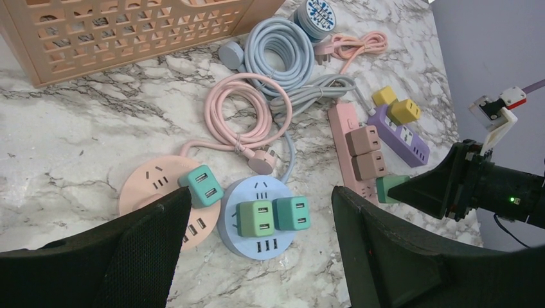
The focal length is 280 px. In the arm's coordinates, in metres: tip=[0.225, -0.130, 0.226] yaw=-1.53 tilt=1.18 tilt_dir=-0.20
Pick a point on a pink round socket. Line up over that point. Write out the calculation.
Pink round socket: pixel (151, 186)
Spot straight below the gripper: (173, 211)
Error right in the image ≈ -0.031 m
Error up in the image ≈ 0.024 m
Image right, in the arm's axes = (cos(yaw), sin(yaw)) = (cos(-1.53), sin(-1.53)) = (0.041, -0.999)
Image up, in the arm's axes = (-sin(yaw), cos(yaw)) = (0.999, 0.041)
Move = error right × image right + error up × image up = -0.031 × (0.041, -0.999) + 0.024 × (0.999, 0.041) = (0.023, 0.032) m
New position = tip + move = (0.225, -0.130) + (0.023, 0.032) = (0.248, -0.098) m
Length of the move = √(0.023² + 0.032²) = 0.039 m
Lined up already (within 0.02 m)? 0.039 ≥ 0.02, so no
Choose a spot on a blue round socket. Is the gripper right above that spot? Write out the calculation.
Blue round socket: pixel (258, 189)
Spot straight below the gripper: (173, 211)
Error right in the image ≈ 0.098 m
Error up in the image ≈ 0.030 m
Image right, in the arm's axes = (cos(yaw), sin(yaw)) = (cos(-1.53), sin(-1.53)) = (0.041, -0.999)
Image up, in the arm's axes = (-sin(yaw), cos(yaw)) = (0.999, 0.041)
Move = error right × image right + error up × image up = 0.098 × (0.041, -0.999) + 0.030 × (0.999, 0.041) = (0.034, -0.097) m
New position = tip + move = (0.225, -0.130) + (0.034, -0.097) = (0.259, -0.227) m
Length of the move = √(0.034² + (-0.097)²) = 0.103 m
Lined up (within 0.02 m)? 0.103 ≥ 0.02, so no
